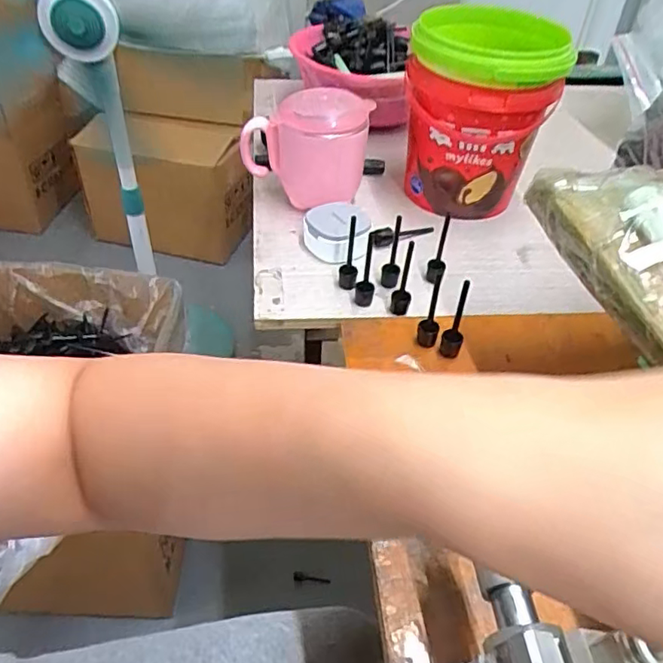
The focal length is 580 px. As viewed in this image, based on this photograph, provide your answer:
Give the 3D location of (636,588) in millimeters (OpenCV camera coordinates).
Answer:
(48, 40, 92)

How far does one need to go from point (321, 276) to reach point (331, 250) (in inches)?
1.08

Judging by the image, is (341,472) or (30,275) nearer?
(341,472)

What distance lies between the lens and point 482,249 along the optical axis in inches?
20.69

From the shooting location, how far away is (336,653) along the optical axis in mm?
450

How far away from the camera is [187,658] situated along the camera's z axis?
410 millimetres

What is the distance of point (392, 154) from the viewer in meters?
0.629

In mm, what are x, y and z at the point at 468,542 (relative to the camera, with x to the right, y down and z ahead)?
(26, 40, 111)

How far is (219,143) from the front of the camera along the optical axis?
1.596 meters

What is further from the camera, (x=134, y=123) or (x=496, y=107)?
(x=134, y=123)

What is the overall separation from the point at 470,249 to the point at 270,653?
36.5 centimetres

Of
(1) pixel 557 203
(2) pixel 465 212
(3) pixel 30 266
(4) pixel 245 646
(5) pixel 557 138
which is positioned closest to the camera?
(1) pixel 557 203

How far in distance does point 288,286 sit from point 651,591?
1.314 ft

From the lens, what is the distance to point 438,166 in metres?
0.518

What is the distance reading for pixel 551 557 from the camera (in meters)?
0.101

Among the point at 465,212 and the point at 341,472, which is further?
the point at 465,212

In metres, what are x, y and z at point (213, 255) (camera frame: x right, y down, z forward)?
(-0.339, -0.220, 1.676)

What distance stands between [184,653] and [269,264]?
297 millimetres

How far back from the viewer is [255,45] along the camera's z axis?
145.1 cm

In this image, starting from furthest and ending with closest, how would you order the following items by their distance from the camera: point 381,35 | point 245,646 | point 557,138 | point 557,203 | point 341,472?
1. point 557,138
2. point 381,35
3. point 245,646
4. point 557,203
5. point 341,472

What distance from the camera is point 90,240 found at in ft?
5.741

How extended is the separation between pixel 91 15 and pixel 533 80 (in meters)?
0.629

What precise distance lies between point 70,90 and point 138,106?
27.9cm
